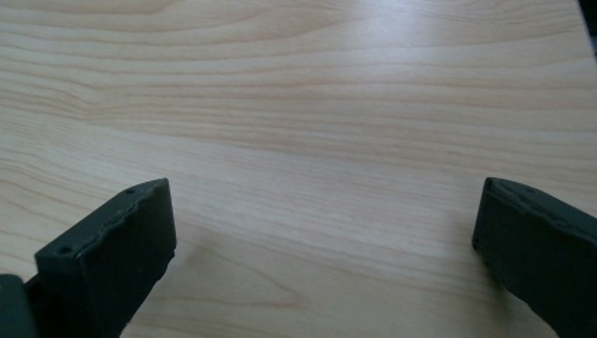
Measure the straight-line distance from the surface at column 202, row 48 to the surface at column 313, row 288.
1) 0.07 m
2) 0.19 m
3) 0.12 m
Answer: 3
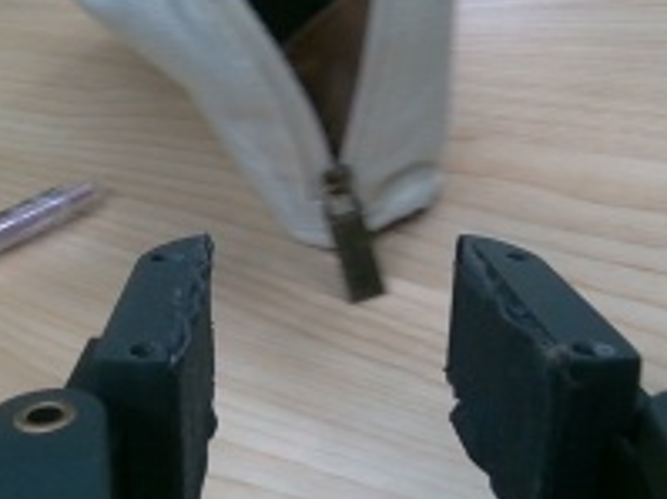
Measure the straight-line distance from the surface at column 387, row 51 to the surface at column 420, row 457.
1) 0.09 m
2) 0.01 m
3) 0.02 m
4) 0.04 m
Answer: 1
